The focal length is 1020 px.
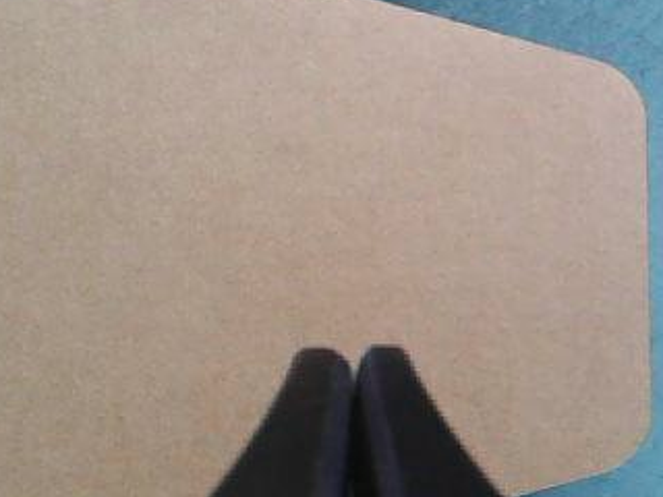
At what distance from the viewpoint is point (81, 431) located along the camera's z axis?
13.37 inches

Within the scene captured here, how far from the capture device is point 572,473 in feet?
1.089

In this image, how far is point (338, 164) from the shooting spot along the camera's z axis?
0.326 meters

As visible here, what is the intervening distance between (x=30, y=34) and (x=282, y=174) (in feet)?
0.310

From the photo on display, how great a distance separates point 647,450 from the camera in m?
0.333

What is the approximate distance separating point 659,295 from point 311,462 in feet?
0.874

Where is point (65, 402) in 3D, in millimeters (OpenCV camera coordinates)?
(-86, 49, 339)

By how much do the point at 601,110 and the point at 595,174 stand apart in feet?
0.066

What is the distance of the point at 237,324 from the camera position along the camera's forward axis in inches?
13.32

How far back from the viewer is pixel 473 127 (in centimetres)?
31.4

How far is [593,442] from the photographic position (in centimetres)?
33.0

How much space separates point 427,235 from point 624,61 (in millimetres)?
91

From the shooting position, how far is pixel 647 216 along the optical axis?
313 millimetres

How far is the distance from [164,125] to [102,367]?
0.268 ft

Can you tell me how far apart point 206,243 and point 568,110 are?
123 mm

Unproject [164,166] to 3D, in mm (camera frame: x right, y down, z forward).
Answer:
(-54, -27, 330)

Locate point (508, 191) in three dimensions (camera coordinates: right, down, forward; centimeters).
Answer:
(5.5, -1.8, 31.8)

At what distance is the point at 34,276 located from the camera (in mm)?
337
